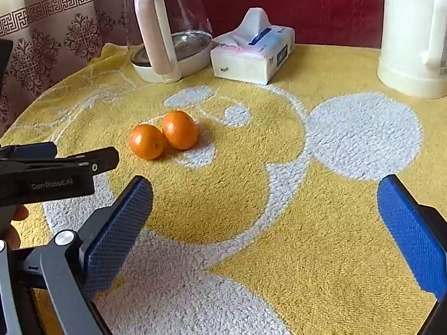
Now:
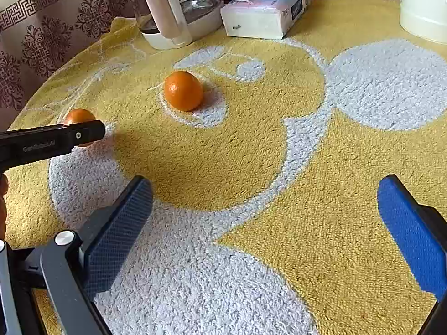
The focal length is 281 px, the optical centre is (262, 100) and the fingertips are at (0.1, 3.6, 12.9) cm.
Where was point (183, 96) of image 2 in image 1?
[180, 137]
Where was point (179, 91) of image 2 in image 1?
[177, 132]
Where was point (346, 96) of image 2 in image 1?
[323, 146]
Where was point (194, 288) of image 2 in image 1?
[189, 309]
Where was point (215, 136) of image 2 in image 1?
[204, 176]
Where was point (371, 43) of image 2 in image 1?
[349, 95]
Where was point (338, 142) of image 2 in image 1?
[314, 188]
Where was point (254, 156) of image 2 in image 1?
[240, 197]
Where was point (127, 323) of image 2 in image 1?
out of view
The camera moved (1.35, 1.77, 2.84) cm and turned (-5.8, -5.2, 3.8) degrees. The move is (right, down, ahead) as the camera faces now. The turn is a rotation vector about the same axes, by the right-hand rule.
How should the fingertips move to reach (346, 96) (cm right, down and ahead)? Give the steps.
Match in image 1: (323, 146)
Lens distortion: too large to triangulate
Depth ≈ 24.8 cm
Right of the camera ≈ 7.7 cm
Down from the camera ≈ -0.4 cm
From the fingertips = (right, down, depth) - fingertips = (7.7, -0.4, 24.8) - (0.1, 3.6, 12.9) = (7.6, -4.0, 11.9) cm
Would the fingertips close on that exact spot? no
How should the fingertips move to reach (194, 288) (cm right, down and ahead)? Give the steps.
Match in image 1: (189, 309)
Lens distortion: noticeable, but triangulation still works here
Corrected for the turn = (189, 309) rotated by (5.8, 5.2, -3.8) degrees = (231, 268)
Disparity in x = 231 - 194 = 37 px
Pixels from centre = 231 - 262 = -31 px
Depth = (focal length · move right - pixels from centre · move ahead) / disparity = (281 · 1.35 - (-31) · 2.84) / 37 = (379.35 - (-88.04)) / 37 = 467.39 / 37 = 12.6 cm
Right of the camera ≈ -3.7 cm
Down from the camera ≈ 10.3 cm
From the fingertips = (right, down, depth) - fingertips = (-3.7, 10.3, 12.6) - (0.1, 3.6, 12.9) = (-3.8, 6.7, -0.3) cm
Would the fingertips close on that exact spot? no
